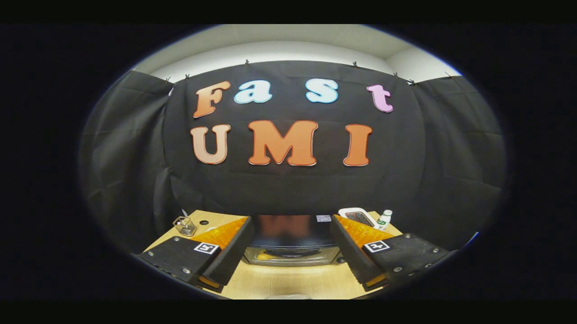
Q1. Compute the depth of the white tray at x=355, y=216 in camera coordinates.
A1. 0.644 m

Q2. The surface at x=379, y=148 or the small white bottle at x=384, y=218: which one is nearer the camera?
A2. the small white bottle at x=384, y=218

Q3. How much deeper does the surface at x=176, y=119 sit in the image than the surface at x=227, y=268?
A3. 0.791 m

Q4. Give the depth of the surface at x=243, y=119 relative to the camera.
A4. 0.891 m

Q5. Can you tell if the surface at x=327, y=203 is more than 2 m away from the camera? True or false?
A5. false

Q6. In this picture, how far from the camera is the surface at x=264, y=114?
A6. 0.882 m

